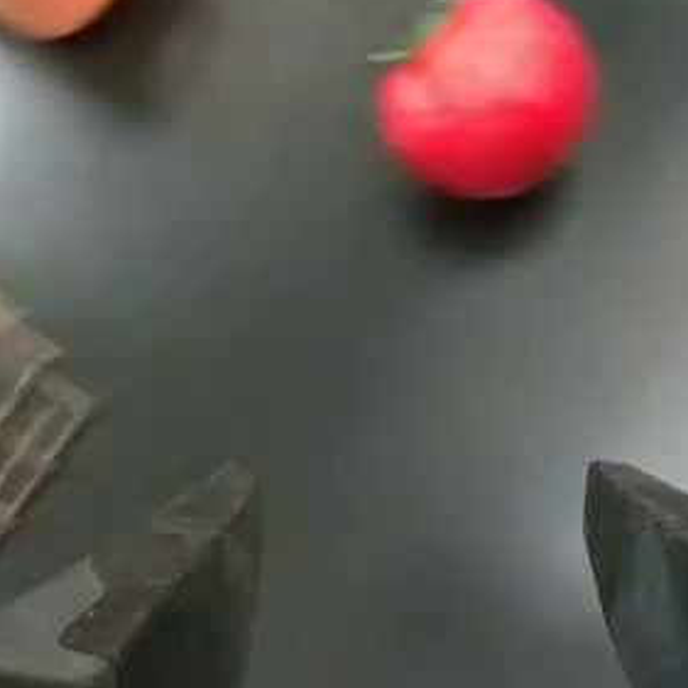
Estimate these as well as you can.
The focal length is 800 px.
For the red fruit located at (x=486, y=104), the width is 6.9 cm.
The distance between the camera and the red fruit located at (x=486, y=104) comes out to 24.5 cm.
